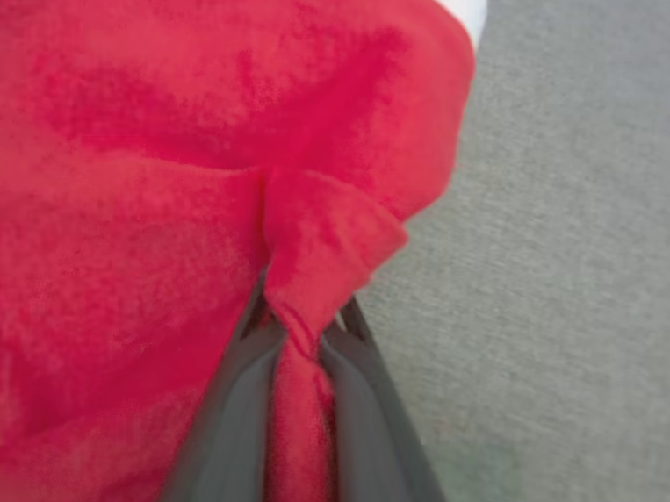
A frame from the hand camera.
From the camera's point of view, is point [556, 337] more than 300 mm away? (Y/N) N.
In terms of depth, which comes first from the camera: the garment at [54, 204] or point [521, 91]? garment at [54, 204]
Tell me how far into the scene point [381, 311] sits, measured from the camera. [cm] 13.6
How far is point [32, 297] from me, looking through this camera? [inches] 4.5
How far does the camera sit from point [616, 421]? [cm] 14.2
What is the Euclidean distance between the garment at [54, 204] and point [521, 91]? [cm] 16.5
